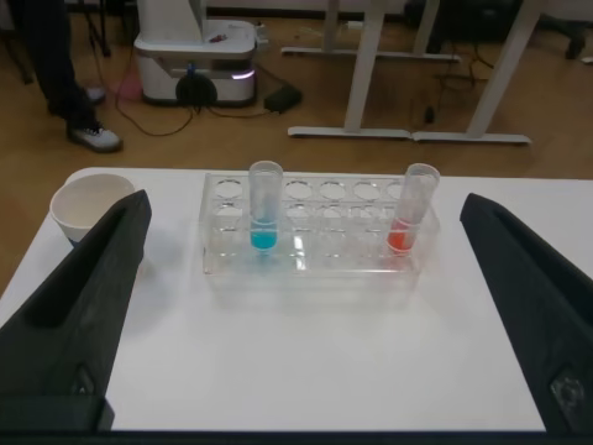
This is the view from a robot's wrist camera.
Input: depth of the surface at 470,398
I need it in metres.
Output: about 0.353 metres
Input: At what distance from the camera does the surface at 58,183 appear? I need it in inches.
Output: about 60.5 inches
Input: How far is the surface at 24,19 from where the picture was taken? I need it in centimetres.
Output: about 141.4 centimetres
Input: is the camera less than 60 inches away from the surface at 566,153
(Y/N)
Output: N
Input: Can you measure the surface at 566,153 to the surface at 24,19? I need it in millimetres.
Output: about 2414 millimetres
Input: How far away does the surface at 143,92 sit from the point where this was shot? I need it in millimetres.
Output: about 1968 millimetres
